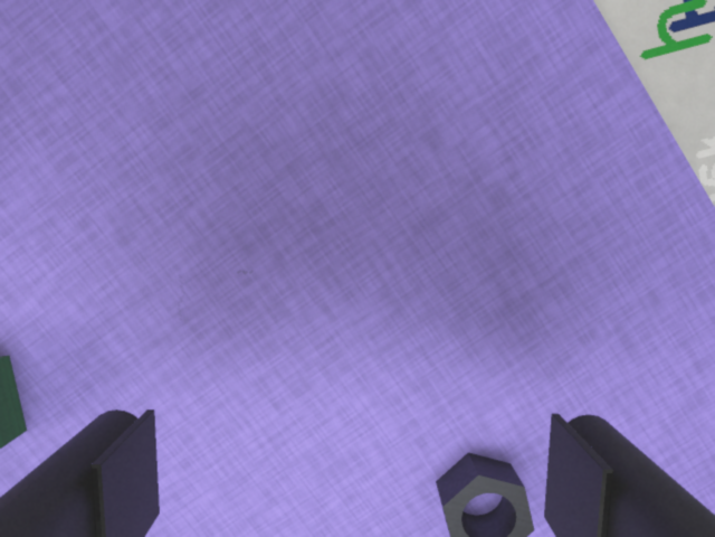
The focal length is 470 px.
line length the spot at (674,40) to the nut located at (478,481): 0.144 meters
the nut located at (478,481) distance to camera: 0.143 meters
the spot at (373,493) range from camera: 0.158 meters
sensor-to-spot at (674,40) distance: 0.140 meters
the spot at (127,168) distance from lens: 0.143 meters
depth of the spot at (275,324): 0.150 meters
